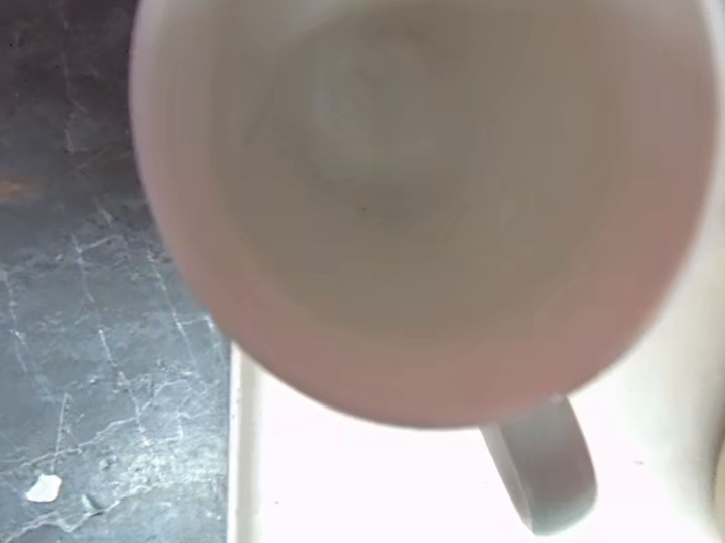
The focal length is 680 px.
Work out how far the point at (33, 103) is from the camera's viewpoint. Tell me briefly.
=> 18.9 cm or so.
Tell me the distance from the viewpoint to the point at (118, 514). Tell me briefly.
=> Roughly 20.8 cm.
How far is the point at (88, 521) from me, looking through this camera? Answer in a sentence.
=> It's roughly 20.7 cm from the lens.
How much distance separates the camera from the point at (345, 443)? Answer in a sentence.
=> It's 20.4 cm away.
